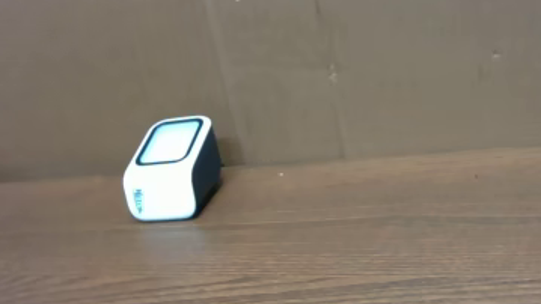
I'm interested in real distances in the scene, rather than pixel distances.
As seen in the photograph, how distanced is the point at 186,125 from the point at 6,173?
441 millimetres

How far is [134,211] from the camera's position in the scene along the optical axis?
23.36 inches

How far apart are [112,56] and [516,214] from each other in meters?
0.561

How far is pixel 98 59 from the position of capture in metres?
0.726

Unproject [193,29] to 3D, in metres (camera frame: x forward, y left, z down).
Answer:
(0.653, 0.096, -0.156)

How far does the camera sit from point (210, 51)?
658 mm

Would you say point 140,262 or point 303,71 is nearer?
point 140,262

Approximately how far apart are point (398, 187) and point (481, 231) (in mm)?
128

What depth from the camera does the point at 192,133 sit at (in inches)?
24.32

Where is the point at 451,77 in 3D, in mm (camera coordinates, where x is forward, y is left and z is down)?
(561, -213, -87)

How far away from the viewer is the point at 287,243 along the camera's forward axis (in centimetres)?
48.3

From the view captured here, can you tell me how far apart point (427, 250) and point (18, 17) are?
2.144ft

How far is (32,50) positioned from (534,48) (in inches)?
26.78

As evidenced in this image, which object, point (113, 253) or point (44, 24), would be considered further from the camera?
point (44, 24)

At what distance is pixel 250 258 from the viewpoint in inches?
18.59

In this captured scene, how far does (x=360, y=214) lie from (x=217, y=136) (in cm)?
27.8

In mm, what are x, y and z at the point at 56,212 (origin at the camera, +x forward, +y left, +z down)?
(694, 289, 85)

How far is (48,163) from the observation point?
0.847 metres

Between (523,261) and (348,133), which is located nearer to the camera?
(523,261)

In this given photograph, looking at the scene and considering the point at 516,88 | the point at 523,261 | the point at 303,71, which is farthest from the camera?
the point at 303,71

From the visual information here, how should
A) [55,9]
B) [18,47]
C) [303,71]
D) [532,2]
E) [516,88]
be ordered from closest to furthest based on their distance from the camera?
[532,2] < [516,88] < [303,71] < [55,9] < [18,47]

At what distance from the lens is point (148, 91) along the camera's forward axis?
0.717 metres

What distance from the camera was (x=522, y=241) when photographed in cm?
39.6
